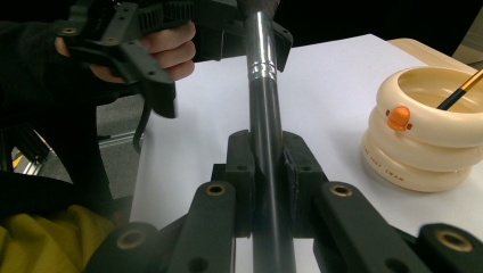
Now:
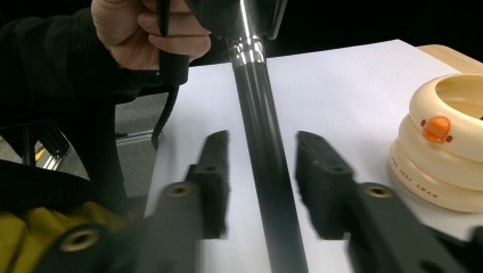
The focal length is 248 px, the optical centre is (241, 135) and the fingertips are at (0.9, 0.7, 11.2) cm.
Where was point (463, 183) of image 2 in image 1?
[423, 166]
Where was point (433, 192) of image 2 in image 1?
[399, 176]
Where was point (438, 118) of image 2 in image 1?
[399, 108]
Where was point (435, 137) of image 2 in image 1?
[398, 125]
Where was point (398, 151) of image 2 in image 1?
[368, 140]
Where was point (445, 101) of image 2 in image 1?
[406, 92]
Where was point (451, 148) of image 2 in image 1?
[412, 135]
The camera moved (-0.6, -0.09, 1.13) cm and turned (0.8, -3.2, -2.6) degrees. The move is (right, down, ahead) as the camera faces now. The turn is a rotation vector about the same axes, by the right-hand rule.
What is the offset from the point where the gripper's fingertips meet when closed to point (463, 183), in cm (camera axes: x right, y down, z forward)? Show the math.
Match in image 1: (423, 166)
Lens distortion: small
With the camera's turn undone = (423, 166) rotated by (-0.8, 3.2, 2.6) degrees = (444, 180)
Shift in x = 444 − 463 = -19 px
Pixels from centre = 444 − 241 = 203 px
Depth = (focal length × move right − pixels from centre × move ahead) / shift = (248 × (-0.6) − 203 × 1.13) / (-19) = (-148.8 − 229.39) / (-19) = -378.19 / (-19) = 19.9 cm
Right of the camera ≈ 18.0 cm
Down from the camera ≈ 3.9 cm
From the fingertips = (right, down, depth) − fingertips = (18.0, 3.9, 19.9) − (0.9, 0.7, 11.2) = (17.1, 3.2, 8.7) cm
Between the fingers? no
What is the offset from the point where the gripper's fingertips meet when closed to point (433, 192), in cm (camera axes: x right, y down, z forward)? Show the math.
Match in image 1: (399, 176)
Lens distortion: small, but the parallax is too slight for a reliable depth
Estimated depth ≈ 22.7 cm
Right of the camera ≈ 17.8 cm
Down from the camera ≈ 5.3 cm
From the fingertips = (right, down, depth) − fingertips = (17.8, 5.3, 22.7) − (0.9, 0.7, 11.2) = (16.9, 4.6, 11.5) cm
Between the fingers? no
